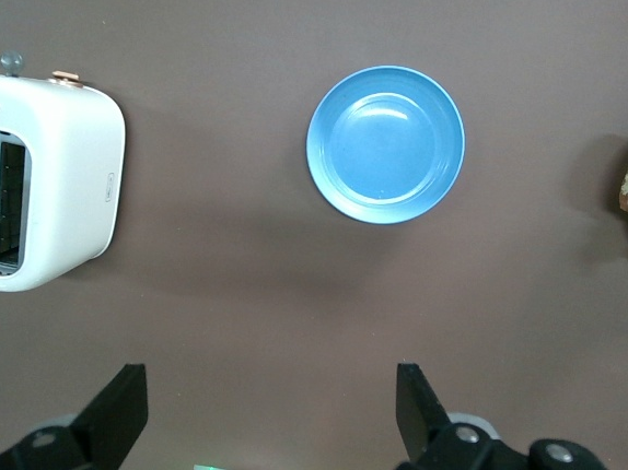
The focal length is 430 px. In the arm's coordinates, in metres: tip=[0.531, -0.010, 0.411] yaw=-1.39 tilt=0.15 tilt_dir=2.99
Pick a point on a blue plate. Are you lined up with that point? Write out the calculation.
Blue plate: at (385, 141)
Spot straight below the gripper: (307, 187)
Offset right in the picture ≈ 0.104 m
Offset up in the picture ≈ 0.061 m
Picture right, in the arm's axes = (cos(yaw), sin(yaw)) = (cos(-1.39), sin(-1.39)) = (0.180, -0.984)
Picture up, in the arm's axes = (-sin(yaw), cos(yaw)) = (0.984, 0.180)
Move = offset right × picture right + offset up × picture up = 0.104 × (0.180, -0.984) + 0.061 × (0.984, 0.180) = (0.079, -0.091) m
New position = tip + move = (0.531, -0.010) + (0.079, -0.091) = (0.610, -0.101) m
Distance to move = √(0.079² + (-0.091)²) = 0.121 m
Lined up (within 0.02 m)? 0.121 ≥ 0.02, so no
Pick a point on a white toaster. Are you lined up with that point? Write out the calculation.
White toaster: at (49, 136)
Spot straight below the gripper: (307, 187)
Offset right in the picture ≈ -0.247 m
Offset up in the picture ≈ 0.084 m
Picture right, in the arm's axes = (cos(yaw), sin(yaw)) = (cos(-1.39), sin(-1.39)) = (0.180, -0.984)
Picture up, in the arm's axes = (-sin(yaw), cos(yaw)) = (0.984, 0.180)
Move = offset right × picture right + offset up × picture up = -0.247 × (0.180, -0.984) + 0.084 × (0.984, 0.180) = (0.038, 0.258) m
New position = tip + move = (0.531, -0.010) + (0.038, 0.258) = (0.569, 0.248) m
Distance to move = √(0.038² + 0.258²) = 0.261 m
Lined up (within 0.02 m)? 0.261 ≥ 0.02, so no
